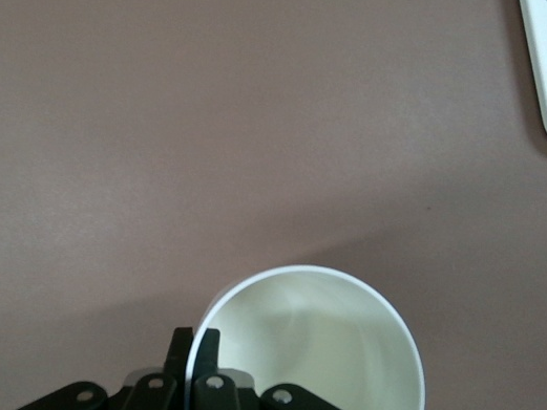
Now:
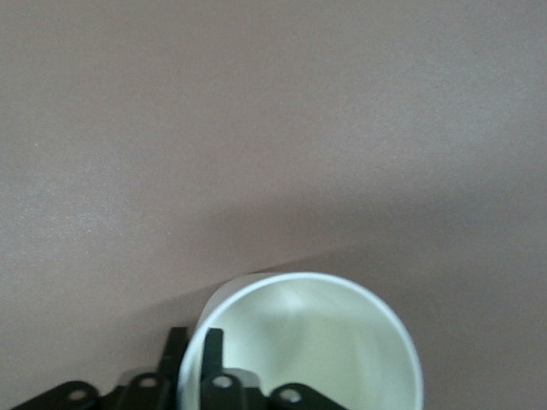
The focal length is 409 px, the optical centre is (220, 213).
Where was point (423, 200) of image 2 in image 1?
[317, 258]
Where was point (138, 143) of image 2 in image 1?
[121, 214]
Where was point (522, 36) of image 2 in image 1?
[392, 144]
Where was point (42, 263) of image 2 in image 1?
[54, 294]
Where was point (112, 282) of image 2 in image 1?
[101, 308]
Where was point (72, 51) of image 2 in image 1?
[78, 150]
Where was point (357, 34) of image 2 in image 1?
[275, 140]
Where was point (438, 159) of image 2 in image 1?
[329, 230]
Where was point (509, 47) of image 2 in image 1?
[383, 152]
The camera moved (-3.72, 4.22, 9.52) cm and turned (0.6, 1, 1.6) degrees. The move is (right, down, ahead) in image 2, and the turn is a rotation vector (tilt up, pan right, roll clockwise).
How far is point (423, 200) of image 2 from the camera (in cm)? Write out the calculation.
Match in image 1: (317, 258)
Lens distortion: small
Corrected for the turn = (317, 258) rotated by (-0.6, -1, -1.6) degrees = (311, 260)
Disparity in x = 311 - 423 = -112 px
Pixels from centre = 311 - 220 = 91 px
Depth = (focal length * move right - pixels from centre * move ahead) / disparity = (409 * (-3.72) - 91 * 9.52) / (-112) = (-1521.48 - 866.32) / (-112) = -2387.8 / (-112) = 21.3 cm
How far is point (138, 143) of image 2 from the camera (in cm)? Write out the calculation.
Match in image 1: (121, 214)
Lens distortion: small
Corrected for the turn = (121, 214) rotated by (-0.6, -1, -1.6) degrees = (114, 221)
Disparity in y = 221 - 143 = 78 px
Pixels from centre = 221 - 213 = 8 px
Depth = (focal length * move down - pixels from centre * move ahead) / disparity = (409 * 4.22 - 8 * 9.52) / 78 = (1725.98 - 76.16) / 78 = 1649.82 / 78 = 21.2 cm
